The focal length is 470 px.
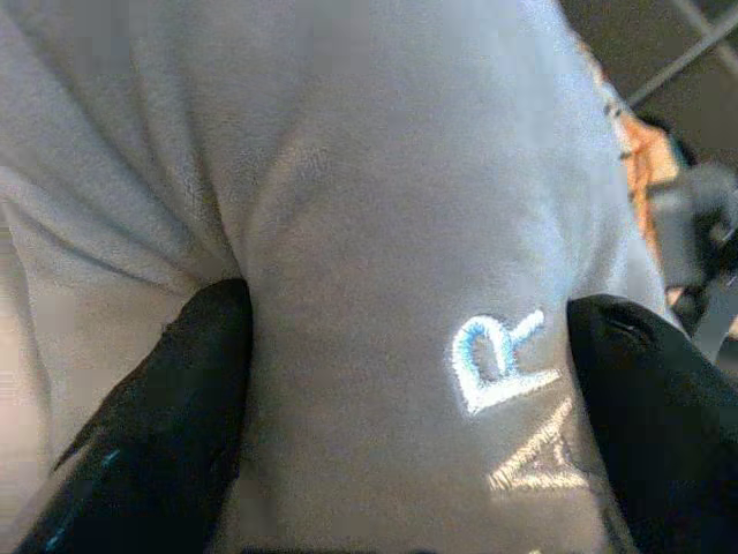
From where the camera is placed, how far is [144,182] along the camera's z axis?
0.291 feet

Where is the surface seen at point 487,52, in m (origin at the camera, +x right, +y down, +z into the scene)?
(0.021, -0.041, 0.084)

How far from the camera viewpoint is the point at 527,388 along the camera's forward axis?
0.245ft

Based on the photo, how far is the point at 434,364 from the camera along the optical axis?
2.81 inches

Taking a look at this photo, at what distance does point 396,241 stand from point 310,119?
0.95 inches

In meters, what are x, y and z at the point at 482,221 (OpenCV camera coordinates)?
(0.018, -0.009, 0.075)

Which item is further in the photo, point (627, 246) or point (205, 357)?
point (627, 246)

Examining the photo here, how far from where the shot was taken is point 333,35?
7.6 centimetres

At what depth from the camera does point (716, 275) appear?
0.174 meters

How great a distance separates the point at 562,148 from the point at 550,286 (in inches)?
1.13

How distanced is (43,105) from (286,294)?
2.19 inches

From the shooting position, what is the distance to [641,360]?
0.078m

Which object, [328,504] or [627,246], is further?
[627,246]

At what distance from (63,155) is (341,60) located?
0.056 metres

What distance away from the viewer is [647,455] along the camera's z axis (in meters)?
0.075

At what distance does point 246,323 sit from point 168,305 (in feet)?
0.082

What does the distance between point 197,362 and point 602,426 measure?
0.070 metres

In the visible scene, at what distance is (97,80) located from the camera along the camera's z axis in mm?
79

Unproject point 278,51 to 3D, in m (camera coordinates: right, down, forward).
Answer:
(-0.015, -0.037, 0.076)

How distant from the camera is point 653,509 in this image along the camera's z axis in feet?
0.238
